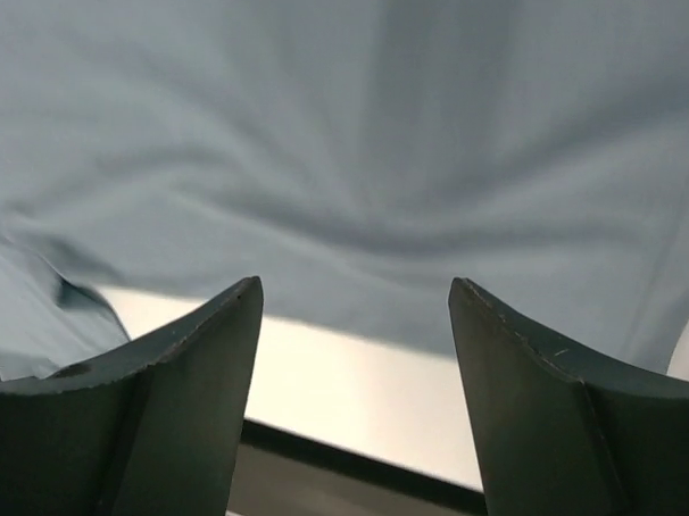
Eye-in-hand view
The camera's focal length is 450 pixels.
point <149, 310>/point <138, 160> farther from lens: point <149, 310>
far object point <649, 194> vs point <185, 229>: point <185, 229>
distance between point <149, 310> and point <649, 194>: 340 mm
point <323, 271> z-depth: 282 mm
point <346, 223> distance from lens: 262 mm
